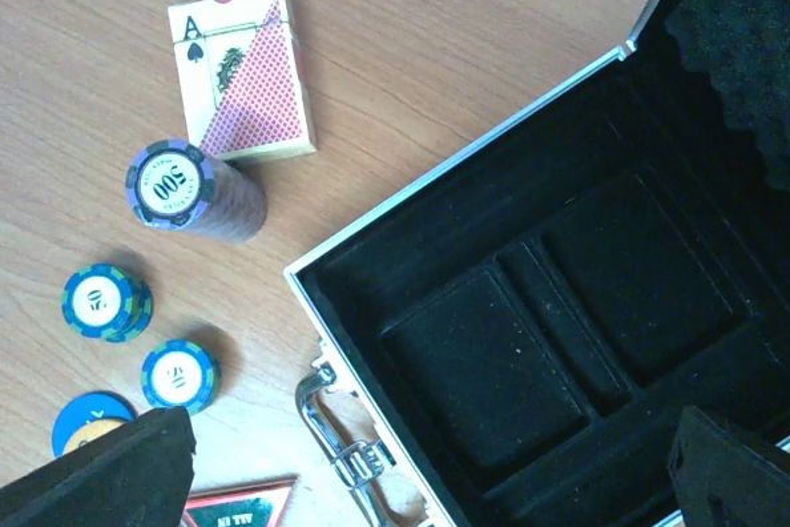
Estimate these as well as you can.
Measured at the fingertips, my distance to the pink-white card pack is 10 inches.
